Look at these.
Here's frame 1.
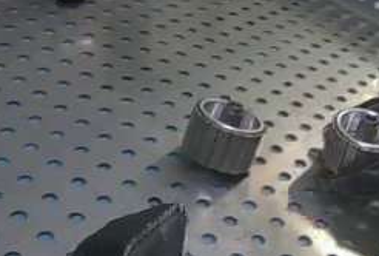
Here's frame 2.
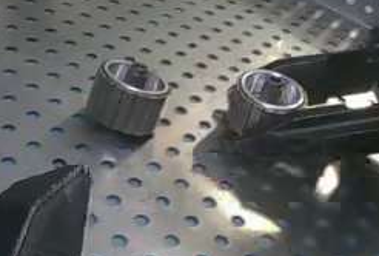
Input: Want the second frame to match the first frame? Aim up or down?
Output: Up
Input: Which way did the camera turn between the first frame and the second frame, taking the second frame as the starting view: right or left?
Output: Left
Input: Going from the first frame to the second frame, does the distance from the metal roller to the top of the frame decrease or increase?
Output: Decrease
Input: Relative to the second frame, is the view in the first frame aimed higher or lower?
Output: Higher
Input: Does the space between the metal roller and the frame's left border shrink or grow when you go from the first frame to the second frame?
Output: Shrink
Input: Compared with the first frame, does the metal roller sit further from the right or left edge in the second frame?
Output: Right
